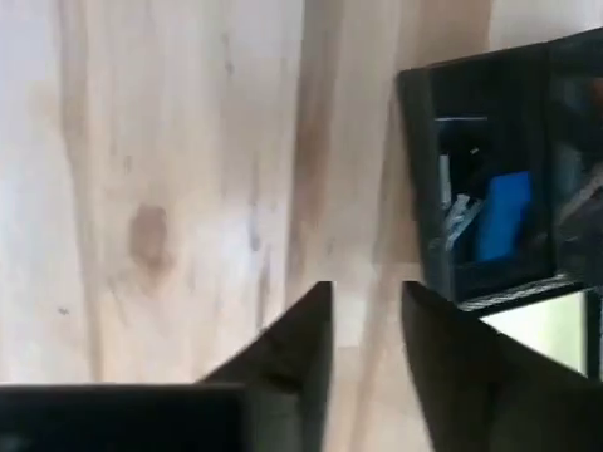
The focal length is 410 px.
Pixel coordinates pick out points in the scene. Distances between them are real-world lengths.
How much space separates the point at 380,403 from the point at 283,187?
13.8 cm

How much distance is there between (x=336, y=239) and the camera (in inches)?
7.90

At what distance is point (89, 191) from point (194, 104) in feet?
0.193

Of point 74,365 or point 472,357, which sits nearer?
point 472,357

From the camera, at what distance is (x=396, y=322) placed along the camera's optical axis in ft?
0.714

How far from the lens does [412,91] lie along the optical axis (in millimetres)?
176

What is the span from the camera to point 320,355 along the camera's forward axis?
0.074 m

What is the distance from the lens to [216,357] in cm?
21.2

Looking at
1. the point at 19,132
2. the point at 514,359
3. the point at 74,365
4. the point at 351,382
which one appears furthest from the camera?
the point at 351,382

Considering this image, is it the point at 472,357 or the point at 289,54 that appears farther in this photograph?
the point at 289,54

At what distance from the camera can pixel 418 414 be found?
0.777 feet

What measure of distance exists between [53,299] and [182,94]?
11.1 centimetres

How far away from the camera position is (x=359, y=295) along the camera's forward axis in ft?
0.691

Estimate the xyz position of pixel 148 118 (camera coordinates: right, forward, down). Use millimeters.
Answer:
(-64, 177, -45)

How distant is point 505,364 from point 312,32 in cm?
15.6

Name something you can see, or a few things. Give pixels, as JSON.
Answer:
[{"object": "blue block", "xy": [505, 210]}]

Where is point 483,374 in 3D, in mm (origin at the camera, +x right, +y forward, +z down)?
(27, 59, 22)

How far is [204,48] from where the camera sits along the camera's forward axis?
17.1cm
